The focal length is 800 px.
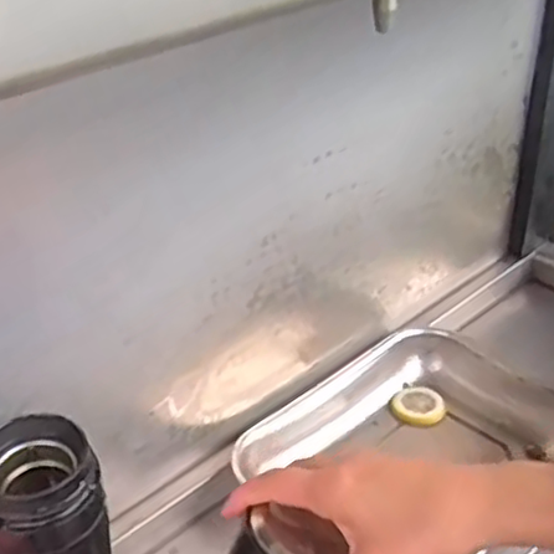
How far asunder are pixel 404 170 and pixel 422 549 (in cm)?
42.8

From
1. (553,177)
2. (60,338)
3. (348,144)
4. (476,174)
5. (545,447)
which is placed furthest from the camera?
(553,177)

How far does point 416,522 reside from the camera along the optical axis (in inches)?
14.93

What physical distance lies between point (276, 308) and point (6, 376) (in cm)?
24.6

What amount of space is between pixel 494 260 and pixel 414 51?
0.329m

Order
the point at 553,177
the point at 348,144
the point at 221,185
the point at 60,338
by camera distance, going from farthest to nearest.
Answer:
the point at 553,177 > the point at 348,144 > the point at 221,185 > the point at 60,338

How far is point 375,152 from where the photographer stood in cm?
69.3

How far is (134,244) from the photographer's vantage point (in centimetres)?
55.8

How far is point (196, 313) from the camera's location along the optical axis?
60.8cm

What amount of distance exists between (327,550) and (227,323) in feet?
0.803

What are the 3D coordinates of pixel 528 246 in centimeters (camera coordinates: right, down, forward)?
(29.6, -3.6, 94.7)

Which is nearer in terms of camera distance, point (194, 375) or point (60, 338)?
point (60, 338)

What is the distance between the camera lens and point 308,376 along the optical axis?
749 mm

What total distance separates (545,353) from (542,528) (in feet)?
2.104

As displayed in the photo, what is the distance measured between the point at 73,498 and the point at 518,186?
2.145ft

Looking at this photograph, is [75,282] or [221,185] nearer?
[75,282]

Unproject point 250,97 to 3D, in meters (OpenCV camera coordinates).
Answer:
(-0.020, -0.133, 0.592)

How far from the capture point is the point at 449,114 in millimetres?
761

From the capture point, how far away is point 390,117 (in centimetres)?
69.4

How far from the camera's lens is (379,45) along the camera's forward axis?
655 millimetres

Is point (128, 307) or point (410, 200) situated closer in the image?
point (128, 307)

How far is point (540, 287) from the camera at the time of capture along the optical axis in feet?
3.161

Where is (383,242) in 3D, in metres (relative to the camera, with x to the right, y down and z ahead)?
(0.100, -0.032, 0.754)
